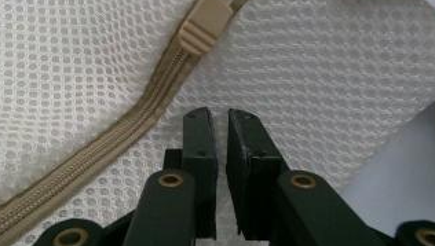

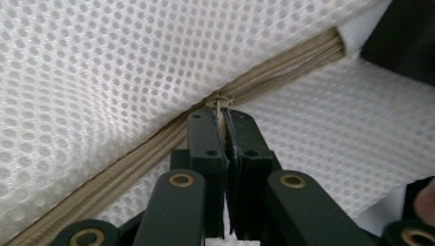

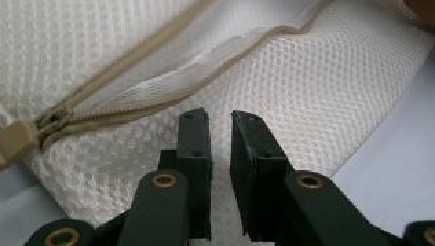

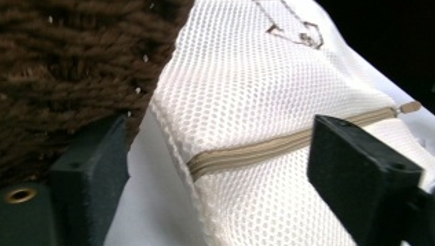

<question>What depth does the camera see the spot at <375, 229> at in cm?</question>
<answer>7.3</answer>
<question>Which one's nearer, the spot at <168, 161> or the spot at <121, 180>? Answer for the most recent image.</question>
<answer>spot at <121, 180></answer>
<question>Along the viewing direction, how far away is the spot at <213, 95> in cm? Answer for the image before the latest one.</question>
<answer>11.7</answer>
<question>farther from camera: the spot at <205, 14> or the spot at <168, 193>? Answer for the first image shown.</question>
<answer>spot at <205, 14></answer>
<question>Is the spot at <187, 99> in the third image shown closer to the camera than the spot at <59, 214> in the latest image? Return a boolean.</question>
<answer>false</answer>
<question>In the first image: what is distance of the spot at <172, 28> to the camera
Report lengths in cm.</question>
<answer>12.0</answer>
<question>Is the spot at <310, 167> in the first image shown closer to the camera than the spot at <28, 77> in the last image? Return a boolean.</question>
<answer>false</answer>
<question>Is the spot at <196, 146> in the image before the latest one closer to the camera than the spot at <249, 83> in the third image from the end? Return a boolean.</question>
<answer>true</answer>
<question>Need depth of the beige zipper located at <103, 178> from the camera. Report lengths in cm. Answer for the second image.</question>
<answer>8.9</answer>
